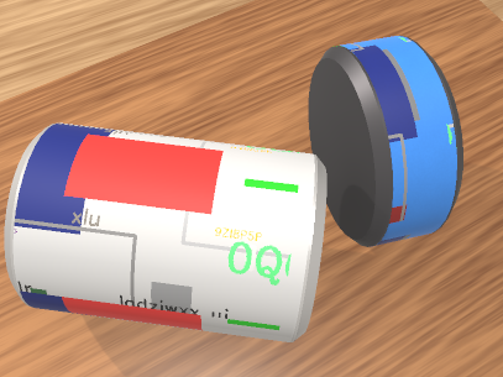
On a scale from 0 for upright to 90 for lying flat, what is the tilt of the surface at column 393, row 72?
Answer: 87 deg.
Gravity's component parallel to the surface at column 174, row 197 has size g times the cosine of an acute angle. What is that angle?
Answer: 81 deg.
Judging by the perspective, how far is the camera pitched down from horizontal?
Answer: 59 deg.
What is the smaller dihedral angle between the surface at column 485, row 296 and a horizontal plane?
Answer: 0 deg.
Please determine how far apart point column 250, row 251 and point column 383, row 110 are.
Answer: 3 inches.
